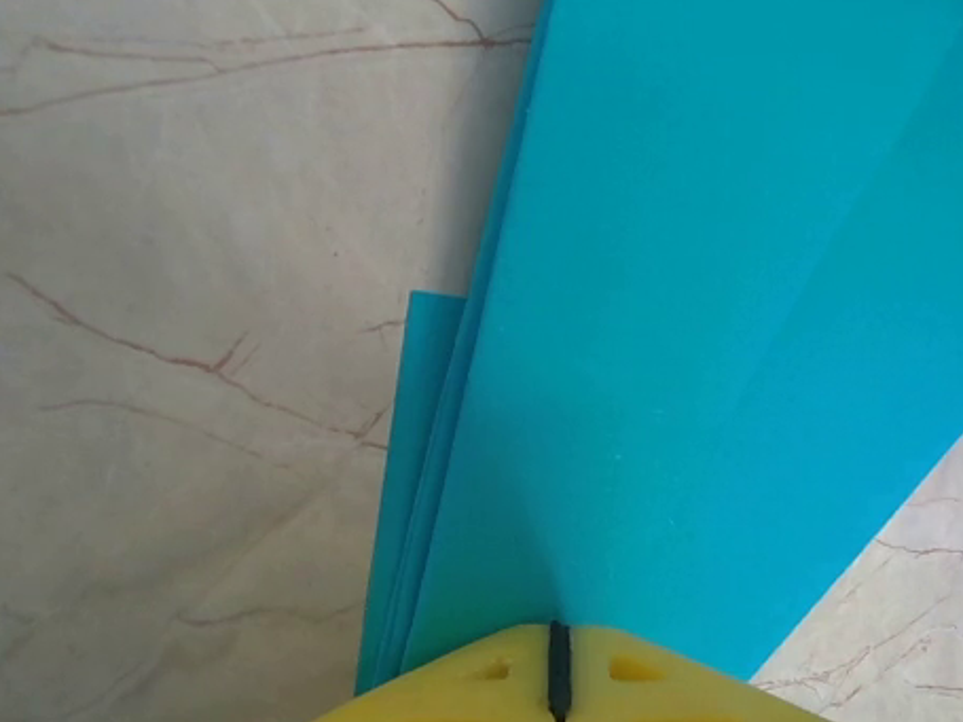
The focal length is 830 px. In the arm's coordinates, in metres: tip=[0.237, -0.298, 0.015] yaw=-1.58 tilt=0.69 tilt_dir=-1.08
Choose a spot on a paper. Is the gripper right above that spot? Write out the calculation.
Paper: at (775, 276)
Spot straight below the gripper: (546, 665)
Error right in the picture ≈ 0.035 m
Error up in the picture ≈ 0.043 m
Picture right, in the arm's axes = (cos(yaw), sin(yaw)) = (cos(-1.58), sin(-1.58)) = (-0.009, -1.000)
Picture up, in the arm's axes = (-sin(yaw), cos(yaw)) = (1.000, -0.009)
Move = error right * picture right + error up * picture up = 0.035 * (-0.009, -1.000) + 0.043 * (1.000, -0.009) = (0.043, -0.035) m
Goal = tip + move = (0.237, -0.298) + (0.043, -0.035) = (0.280, -0.333) m
Distance to move = sqrt(0.043^2 + (-0.035)^2) = 0.055 m
Lined up (within 0.02 m)? 0.055 >= 0.02, so no
